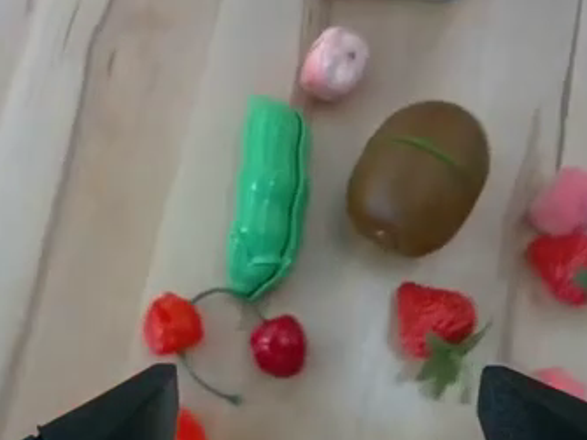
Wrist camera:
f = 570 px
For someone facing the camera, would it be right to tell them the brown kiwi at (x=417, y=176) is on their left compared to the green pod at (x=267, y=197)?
yes

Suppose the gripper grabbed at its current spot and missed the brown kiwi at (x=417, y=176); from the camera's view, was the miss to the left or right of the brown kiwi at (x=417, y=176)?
left

